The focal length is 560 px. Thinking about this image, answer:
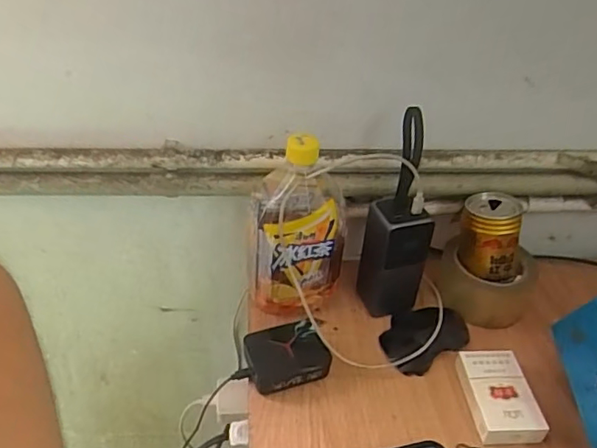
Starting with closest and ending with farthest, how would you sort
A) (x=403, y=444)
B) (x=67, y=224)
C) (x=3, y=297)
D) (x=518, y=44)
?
(x=3, y=297), (x=403, y=444), (x=518, y=44), (x=67, y=224)

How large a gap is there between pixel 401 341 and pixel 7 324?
1.351 ft

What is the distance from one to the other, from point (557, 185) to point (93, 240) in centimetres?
54.8

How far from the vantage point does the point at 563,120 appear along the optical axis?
662 mm

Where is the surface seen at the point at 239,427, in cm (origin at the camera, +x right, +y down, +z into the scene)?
(-6.3, 21.7, 59.3)

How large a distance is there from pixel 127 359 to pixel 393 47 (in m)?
0.58

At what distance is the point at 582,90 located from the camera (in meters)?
0.62

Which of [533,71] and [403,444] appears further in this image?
[533,71]

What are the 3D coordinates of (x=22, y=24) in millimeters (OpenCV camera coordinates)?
(-247, -178, 497)

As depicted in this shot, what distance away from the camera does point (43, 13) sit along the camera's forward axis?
493 millimetres

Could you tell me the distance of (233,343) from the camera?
2.629 ft

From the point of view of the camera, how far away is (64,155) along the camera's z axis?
56.0cm

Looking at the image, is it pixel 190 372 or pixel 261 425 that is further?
pixel 190 372

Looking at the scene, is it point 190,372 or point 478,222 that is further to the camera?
point 190,372

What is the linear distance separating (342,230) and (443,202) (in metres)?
0.15

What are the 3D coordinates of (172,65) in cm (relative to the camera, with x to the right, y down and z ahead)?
(-12.3, -15.5, 54.2)

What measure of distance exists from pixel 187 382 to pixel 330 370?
15.04 inches

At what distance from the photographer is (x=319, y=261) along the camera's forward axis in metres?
0.57

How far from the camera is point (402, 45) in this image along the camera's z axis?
1.740 feet

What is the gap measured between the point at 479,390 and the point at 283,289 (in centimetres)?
21.3

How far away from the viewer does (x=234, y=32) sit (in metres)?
0.52

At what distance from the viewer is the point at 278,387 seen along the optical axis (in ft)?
1.74

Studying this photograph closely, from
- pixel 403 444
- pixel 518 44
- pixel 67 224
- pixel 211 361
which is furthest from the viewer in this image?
pixel 211 361
